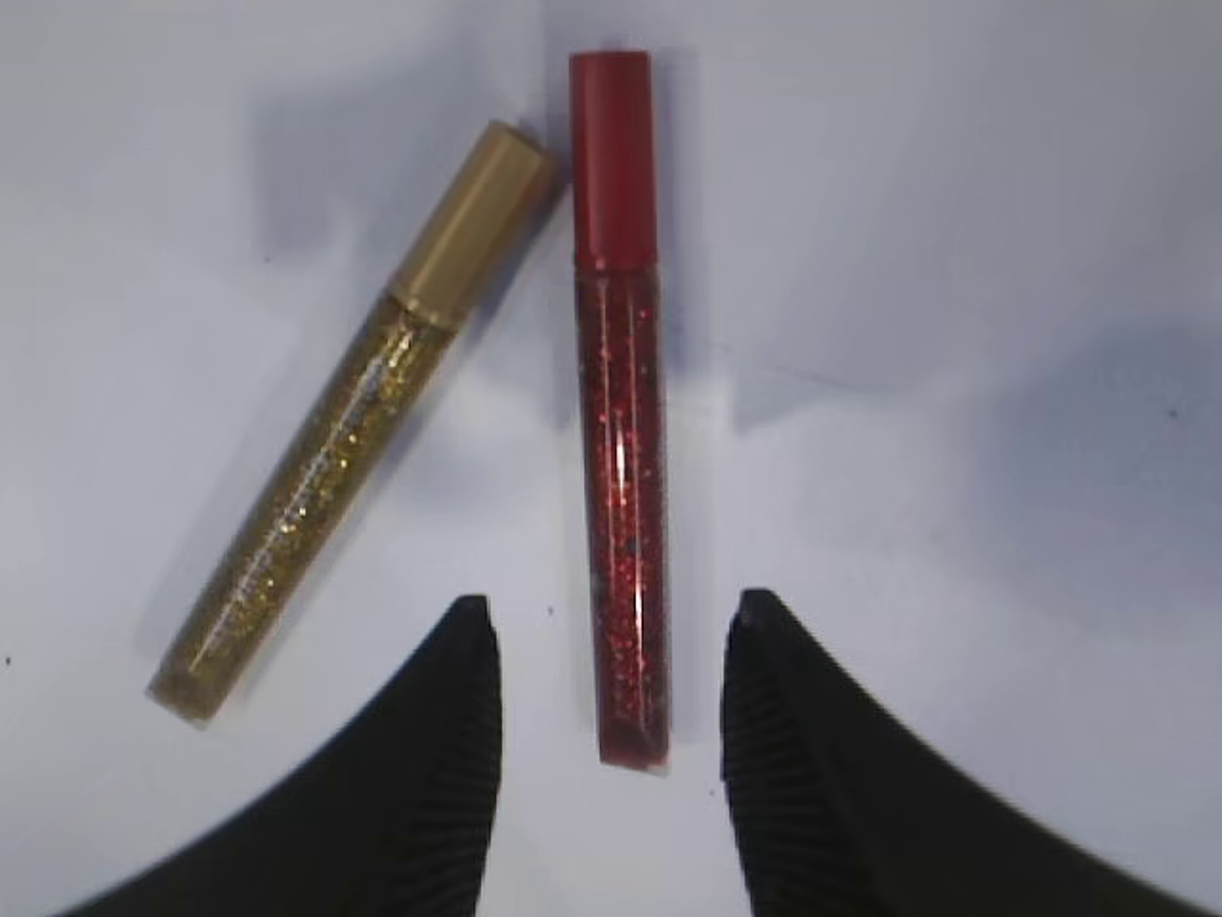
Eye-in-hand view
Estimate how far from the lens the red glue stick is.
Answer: Roughly 160 mm from the viewpoint.
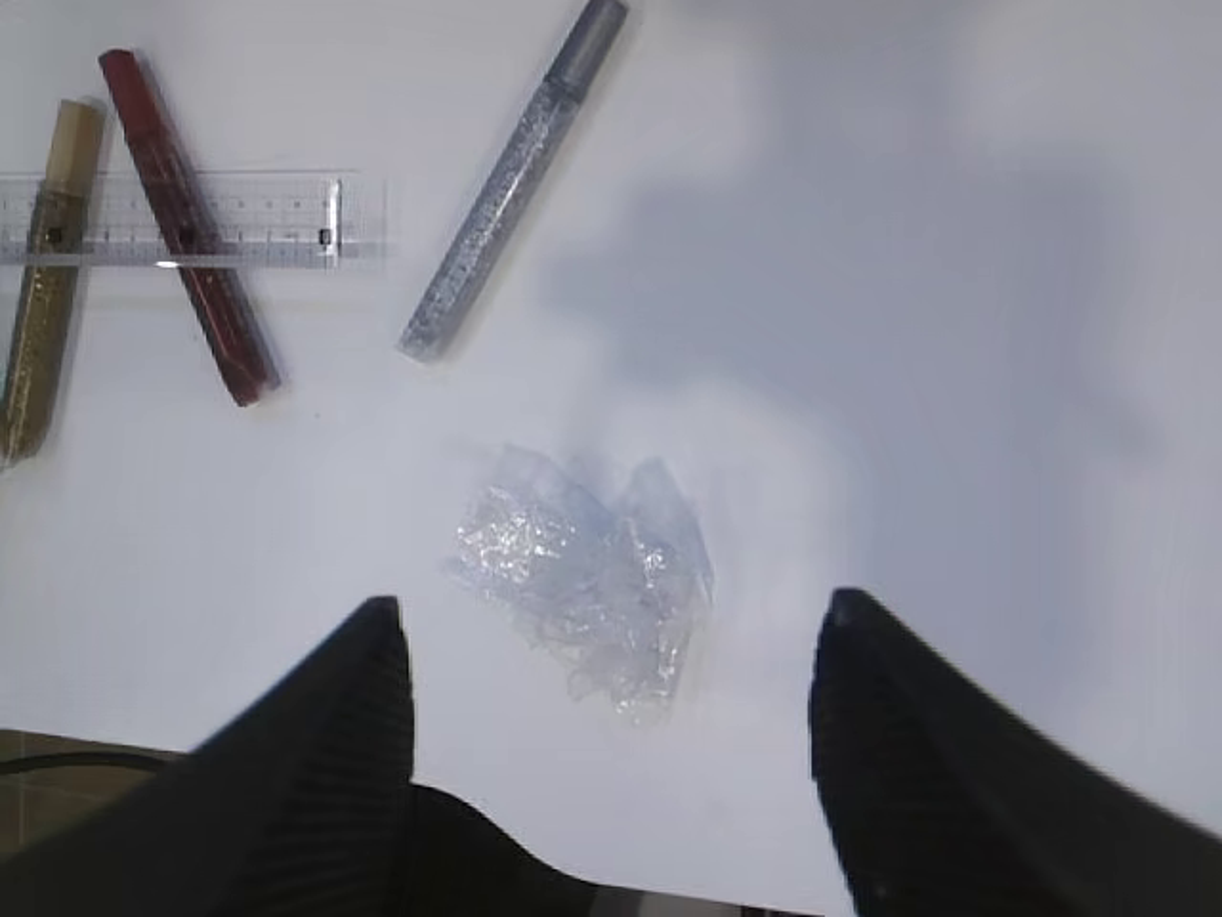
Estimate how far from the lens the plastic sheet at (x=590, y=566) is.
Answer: Roughly 304 mm from the viewpoint.
